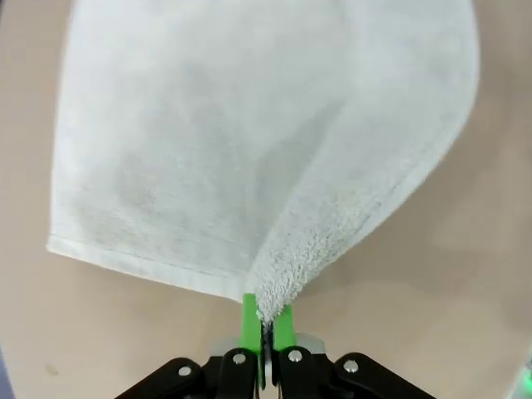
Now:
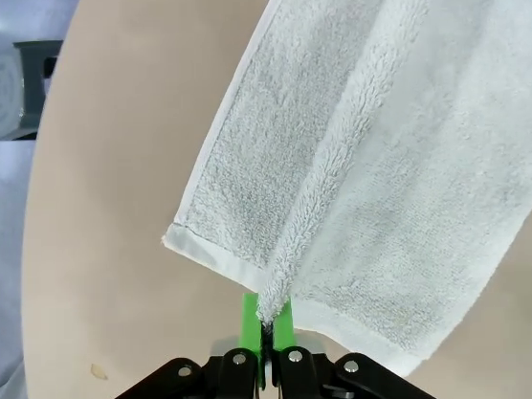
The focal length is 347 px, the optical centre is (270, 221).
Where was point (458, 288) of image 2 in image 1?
[227, 221]
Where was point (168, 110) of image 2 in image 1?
[33, 165]
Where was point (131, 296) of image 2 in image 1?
[46, 294]
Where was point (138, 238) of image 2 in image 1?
[38, 251]
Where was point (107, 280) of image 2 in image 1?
[32, 288]
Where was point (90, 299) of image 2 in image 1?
[28, 306]
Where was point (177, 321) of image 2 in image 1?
[73, 303]
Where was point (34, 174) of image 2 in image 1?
out of view
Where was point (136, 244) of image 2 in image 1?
[39, 255]
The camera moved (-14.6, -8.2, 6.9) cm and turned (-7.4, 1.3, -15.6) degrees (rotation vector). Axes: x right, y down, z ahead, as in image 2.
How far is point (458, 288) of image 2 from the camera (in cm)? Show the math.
Match in image 1: (227, 221)
Lens distortion: too large to triangulate
Depth: about 18.6 cm
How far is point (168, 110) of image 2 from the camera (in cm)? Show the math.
Match in image 1: (33, 165)
Lens distortion: too large to triangulate
Depth: about 18.8 cm
